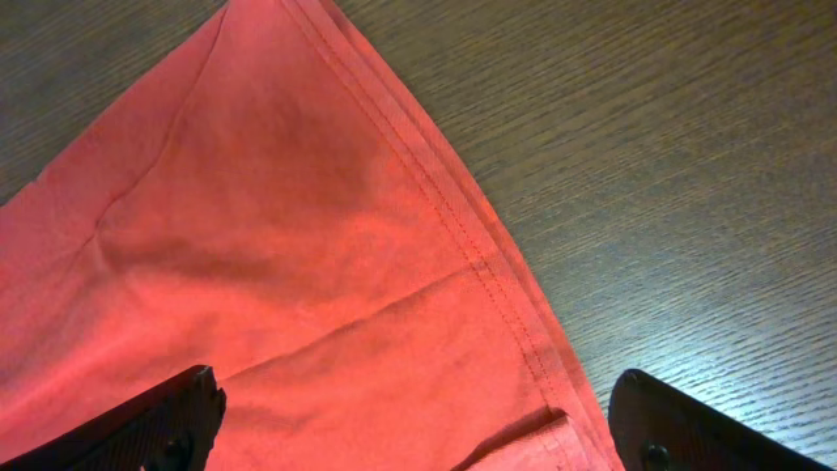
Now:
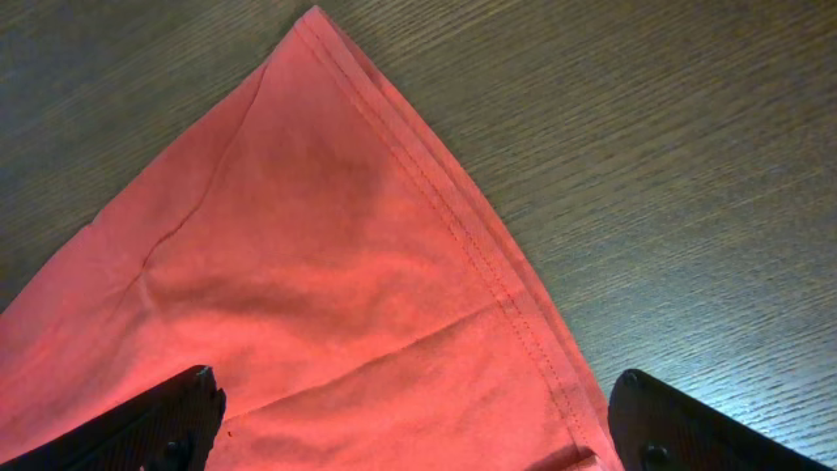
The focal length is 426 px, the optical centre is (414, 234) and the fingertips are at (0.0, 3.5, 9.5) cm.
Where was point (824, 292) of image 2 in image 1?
[788, 247]
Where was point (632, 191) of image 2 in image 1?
[602, 148]
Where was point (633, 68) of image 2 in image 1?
[603, 19]
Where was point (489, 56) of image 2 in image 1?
[455, 7]
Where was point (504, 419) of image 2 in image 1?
[477, 382]
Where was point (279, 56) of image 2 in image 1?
[236, 5]
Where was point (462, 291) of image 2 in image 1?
[434, 253]
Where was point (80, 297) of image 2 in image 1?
[26, 260]
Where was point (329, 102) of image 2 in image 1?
[293, 52]
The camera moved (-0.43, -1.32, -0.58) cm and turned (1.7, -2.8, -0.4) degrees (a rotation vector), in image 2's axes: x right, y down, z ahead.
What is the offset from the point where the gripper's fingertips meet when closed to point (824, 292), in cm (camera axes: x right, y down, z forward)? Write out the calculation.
Same point in image 1: (788, 247)
Lens distortion: small
Without the rotation = (788, 247) rotated by (-1.7, 2.8, 0.4) degrees = (827, 263)
Disparity in y = 263 - 292 = -29 px
Pixels from centre = 263 - 234 = 29 px
Depth = (focal length · move down - pixels from centre · move ahead) / disparity = (426 · (-1.32) - 29 · (-0.58)) / (-29) = (-562.32 - (-16.82)) / (-29) = -545.5 / (-29) = 18.8 cm
Right of the camera ≈ 18.3 cm
Down from the camera ≈ 2.6 cm
From the fingertips = (right, down, depth) - fingertips = (18.3, 2.6, 18.8) - (0.0, 3.5, 9.5) = (18.3, -0.9, 9.3) cm
Between the fingers? no
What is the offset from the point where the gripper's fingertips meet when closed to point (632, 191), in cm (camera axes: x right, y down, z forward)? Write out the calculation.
Same point in image 1: (602, 148)
Lens distortion: small
Without the rotation = (602, 148) rotated by (-1.7, 2.8, 0.4) degrees = (627, 161)
Disparity in y = 161 - 191 = -30 px
Pixels from centre = 161 - 234 = -73 px
Depth = (focal length · move down - pixels from centre · move ahead) / disparity = (426 · (-1.32) - (-73) · (-0.58)) / (-30) = (-562.32 - 42.34) / (-30) = -604.66 / (-30) = 20.2 cm
Right of the camera = (x - centre x) · depth / focal length = (632 - 414) · 20.2 / 426 = 10.3 cm
Down from the camera = (y - centre y) · depth / focal length = (191 - 234) · 20.2 / 426 = -2.0 cm
From the fingertips = (right, down, depth) - fingertips = (10.3, -2.0, 20.2) - (0.0, 3.5, 9.5) = (10.3, -5.5, 10.7) cm
Between the fingers? no
